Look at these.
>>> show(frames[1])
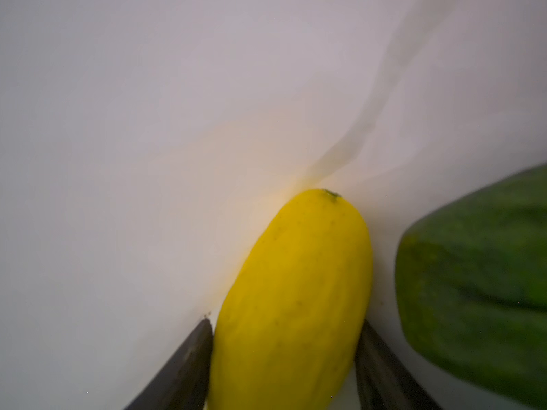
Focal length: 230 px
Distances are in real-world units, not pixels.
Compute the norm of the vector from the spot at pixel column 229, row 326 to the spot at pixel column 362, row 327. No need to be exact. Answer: My estimate is 5 cm.
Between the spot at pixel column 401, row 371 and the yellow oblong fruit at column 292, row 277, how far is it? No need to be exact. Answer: roughly 4 cm
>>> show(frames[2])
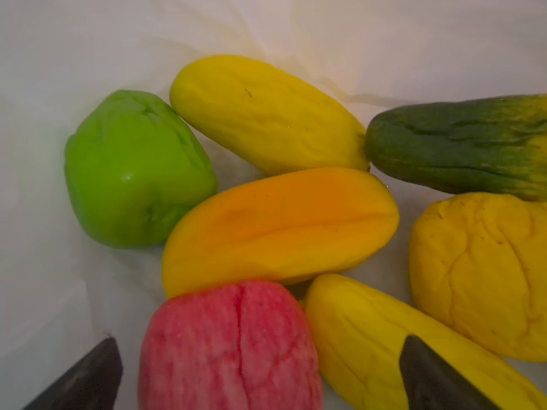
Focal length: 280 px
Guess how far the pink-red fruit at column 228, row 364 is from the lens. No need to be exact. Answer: About 9 cm.
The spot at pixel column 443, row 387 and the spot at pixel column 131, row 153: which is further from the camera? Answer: The more distant is the spot at pixel column 131, row 153.
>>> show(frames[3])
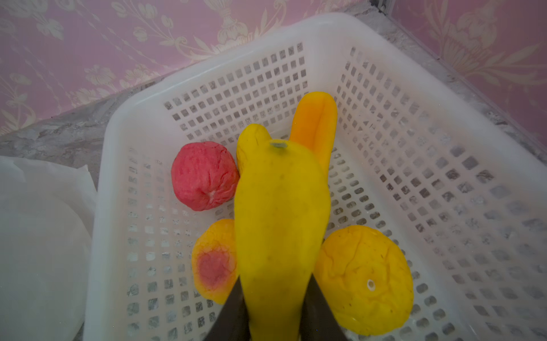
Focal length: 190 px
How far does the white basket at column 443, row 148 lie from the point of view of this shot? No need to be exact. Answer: The depth is 14 cm.
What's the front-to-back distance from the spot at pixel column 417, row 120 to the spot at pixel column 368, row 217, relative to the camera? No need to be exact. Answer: 5 cm farther.
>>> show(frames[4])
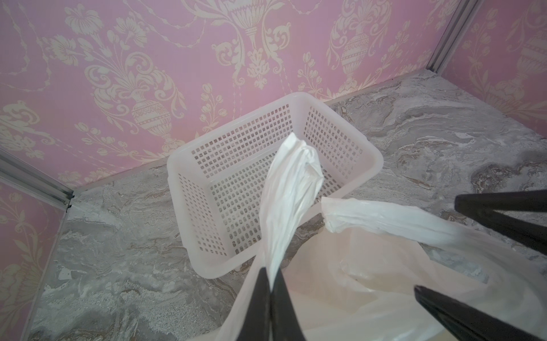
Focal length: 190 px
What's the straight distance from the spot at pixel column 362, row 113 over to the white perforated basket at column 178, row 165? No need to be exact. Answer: Around 50 cm, point to point.
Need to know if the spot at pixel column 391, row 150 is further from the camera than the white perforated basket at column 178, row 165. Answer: Yes.
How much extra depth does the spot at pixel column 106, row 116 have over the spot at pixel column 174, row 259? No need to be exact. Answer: It's 6 cm farther away.
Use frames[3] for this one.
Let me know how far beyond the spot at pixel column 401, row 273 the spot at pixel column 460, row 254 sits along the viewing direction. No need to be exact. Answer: 3 cm behind.
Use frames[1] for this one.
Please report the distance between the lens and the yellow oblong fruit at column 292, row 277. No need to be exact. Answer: Its depth is about 7 cm.
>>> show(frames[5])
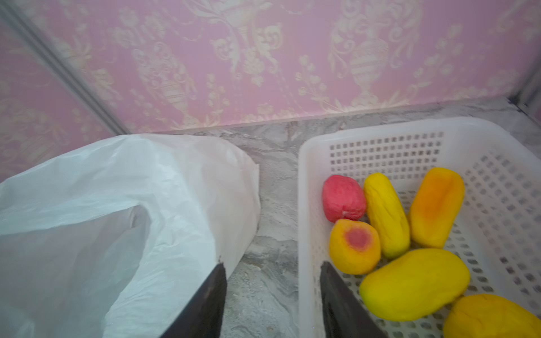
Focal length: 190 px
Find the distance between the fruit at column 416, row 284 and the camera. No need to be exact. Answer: About 20 cm.
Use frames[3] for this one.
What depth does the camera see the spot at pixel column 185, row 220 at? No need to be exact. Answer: Around 20 cm.
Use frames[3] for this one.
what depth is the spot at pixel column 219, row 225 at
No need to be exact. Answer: About 16 cm from the camera.
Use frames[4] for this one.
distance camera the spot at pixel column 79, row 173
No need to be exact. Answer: Around 52 cm.
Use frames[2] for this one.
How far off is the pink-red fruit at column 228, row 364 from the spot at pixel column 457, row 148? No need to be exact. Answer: It's about 13 cm.
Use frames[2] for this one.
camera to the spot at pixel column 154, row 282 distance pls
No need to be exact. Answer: It's roughly 16 cm from the lens.
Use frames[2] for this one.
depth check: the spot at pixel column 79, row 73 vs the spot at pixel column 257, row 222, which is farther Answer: It would be the spot at pixel column 79, row 73.
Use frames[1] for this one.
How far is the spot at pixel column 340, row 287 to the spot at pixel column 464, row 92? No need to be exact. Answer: Looks like 8 cm.
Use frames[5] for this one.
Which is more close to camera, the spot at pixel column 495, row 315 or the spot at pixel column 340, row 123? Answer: I'd say the spot at pixel column 495, row 315.
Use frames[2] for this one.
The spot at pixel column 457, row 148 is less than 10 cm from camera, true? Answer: No.
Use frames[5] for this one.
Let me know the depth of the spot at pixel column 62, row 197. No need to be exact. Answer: The camera is 24 cm from the spot at pixel column 62, row 197.
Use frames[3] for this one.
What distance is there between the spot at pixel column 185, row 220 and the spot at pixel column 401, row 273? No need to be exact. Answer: roughly 19 cm
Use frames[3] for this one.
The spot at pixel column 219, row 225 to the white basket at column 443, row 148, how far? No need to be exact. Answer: Somewhere around 18 cm.
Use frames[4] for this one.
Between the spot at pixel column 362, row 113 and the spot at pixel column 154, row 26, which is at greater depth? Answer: The farther one is the spot at pixel column 362, row 113.
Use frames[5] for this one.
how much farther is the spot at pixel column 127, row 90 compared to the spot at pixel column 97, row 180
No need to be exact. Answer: 38 cm more distance.
